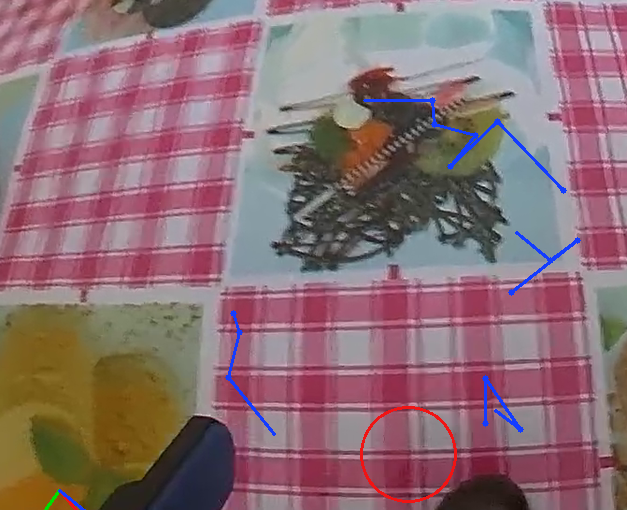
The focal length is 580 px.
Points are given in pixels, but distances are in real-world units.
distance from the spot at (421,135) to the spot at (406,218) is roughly 1.4 inches
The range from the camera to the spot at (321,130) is 8.7 inches.
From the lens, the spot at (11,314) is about 8.9 inches away.
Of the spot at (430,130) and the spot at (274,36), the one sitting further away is the spot at (274,36).
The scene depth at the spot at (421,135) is 8.2 inches.
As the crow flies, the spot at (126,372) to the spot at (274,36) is 6.0 inches.
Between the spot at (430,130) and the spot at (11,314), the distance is 7.6 inches.
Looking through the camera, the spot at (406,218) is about 7.8 inches away.
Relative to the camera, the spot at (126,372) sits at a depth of 8.0 inches.
